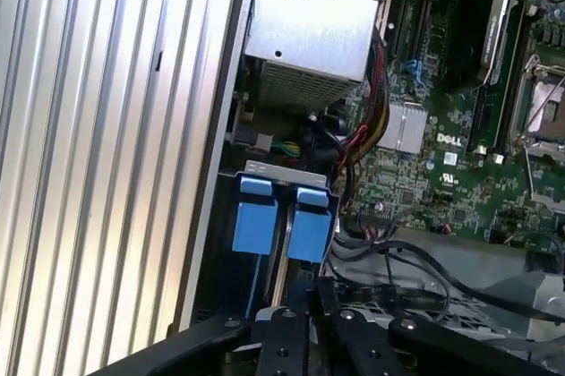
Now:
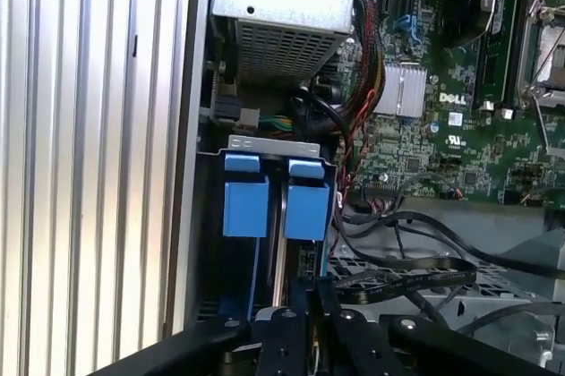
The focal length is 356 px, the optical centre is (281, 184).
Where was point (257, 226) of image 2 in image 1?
[262, 244]
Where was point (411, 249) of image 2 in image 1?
[399, 276]
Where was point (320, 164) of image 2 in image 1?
[325, 193]
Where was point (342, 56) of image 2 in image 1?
[351, 91]
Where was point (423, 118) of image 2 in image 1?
[421, 155]
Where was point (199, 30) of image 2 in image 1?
[232, 68]
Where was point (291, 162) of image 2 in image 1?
[300, 190]
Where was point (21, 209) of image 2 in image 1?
[33, 204]
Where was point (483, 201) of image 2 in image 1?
[470, 238]
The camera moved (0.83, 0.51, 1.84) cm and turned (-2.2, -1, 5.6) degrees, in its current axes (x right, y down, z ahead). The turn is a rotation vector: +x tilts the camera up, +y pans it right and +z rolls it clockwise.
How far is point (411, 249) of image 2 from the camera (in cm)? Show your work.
Match in image 1: (399, 276)
Lens distortion: small
Corrected for the turn = (399, 276) rotated by (2.2, 1, -5.6) degrees = (413, 250)
Disparity in x = 413 - 411 = 2 px, too small to triangulate
Depth: about 34.0 cm
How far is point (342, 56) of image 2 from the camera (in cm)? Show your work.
Match in image 1: (351, 91)
Lens distortion: small
Corrected for the turn = (351, 91) rotated by (2.2, 1, -5.6) degrees = (348, 69)
Disparity in y = 69 - 56 = 13 px
Pixels from centre = 69 - 184 = -115 px
Depth = (focal length * move down - pixels from centre * move ahead) / disparity = (356 * 0.51 - (-115) * 1.84) / 13 = (181.56 - (-211.6)) / 13 = 393.16 / 13 = 30.2 cm
